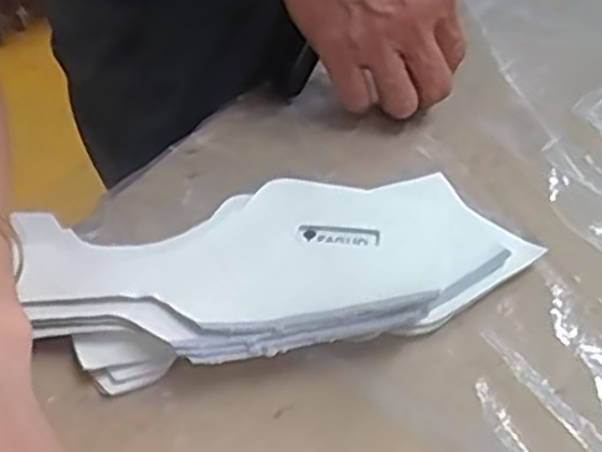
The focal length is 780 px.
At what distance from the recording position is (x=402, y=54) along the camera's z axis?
0.448m

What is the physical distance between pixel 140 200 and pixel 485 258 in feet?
0.579

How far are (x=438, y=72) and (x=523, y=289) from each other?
0.150 meters

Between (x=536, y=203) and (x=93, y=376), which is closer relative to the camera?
(x=93, y=376)

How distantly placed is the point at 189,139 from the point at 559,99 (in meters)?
0.235

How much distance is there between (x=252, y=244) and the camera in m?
0.347

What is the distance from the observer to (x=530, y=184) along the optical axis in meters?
0.405

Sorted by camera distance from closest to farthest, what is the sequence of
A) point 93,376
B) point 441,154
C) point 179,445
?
point 179,445 → point 93,376 → point 441,154

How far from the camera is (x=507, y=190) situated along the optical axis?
16.13 inches

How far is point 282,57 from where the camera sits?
499 mm

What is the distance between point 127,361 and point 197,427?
43 mm

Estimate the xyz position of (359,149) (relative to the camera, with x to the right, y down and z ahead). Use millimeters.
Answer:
(34, -44, 456)

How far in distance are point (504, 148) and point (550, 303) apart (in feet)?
0.415

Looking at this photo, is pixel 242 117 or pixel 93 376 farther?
pixel 242 117

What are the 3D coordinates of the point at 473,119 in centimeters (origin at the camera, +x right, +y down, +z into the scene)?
(10.3, -6.4, 47.6)

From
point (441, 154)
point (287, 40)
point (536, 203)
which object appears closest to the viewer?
point (536, 203)

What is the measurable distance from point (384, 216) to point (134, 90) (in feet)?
0.712

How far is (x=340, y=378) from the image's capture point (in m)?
0.300

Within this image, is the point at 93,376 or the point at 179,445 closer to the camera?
the point at 179,445

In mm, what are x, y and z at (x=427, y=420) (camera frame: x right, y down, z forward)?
(46, 70, 286)

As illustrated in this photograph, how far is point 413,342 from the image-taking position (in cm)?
32.1

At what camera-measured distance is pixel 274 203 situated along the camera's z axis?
0.352 m

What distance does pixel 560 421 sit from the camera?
289 millimetres
